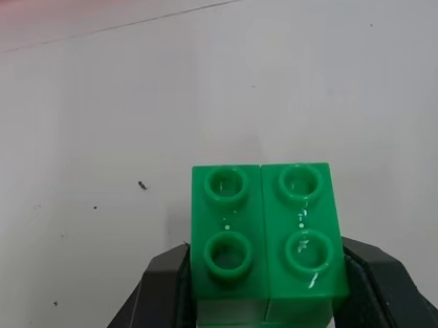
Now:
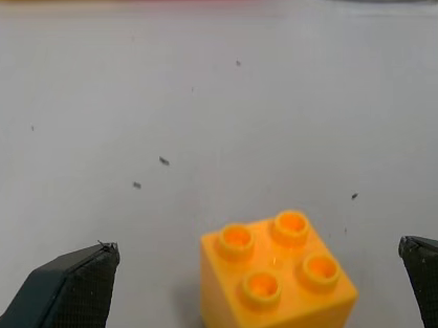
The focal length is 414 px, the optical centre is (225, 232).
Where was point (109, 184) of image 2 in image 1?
out of view
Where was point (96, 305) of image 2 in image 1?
on the gripper
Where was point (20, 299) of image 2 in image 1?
on the gripper
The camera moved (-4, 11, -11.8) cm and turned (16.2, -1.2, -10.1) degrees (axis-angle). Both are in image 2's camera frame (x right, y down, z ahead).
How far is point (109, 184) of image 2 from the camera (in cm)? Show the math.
In image 1: out of view, so can't triangulate
Depth by eye: about 18.4 cm
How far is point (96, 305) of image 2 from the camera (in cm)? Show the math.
In image 1: it moves with the camera, so can't triangulate
Depth by eye: about 8.5 cm
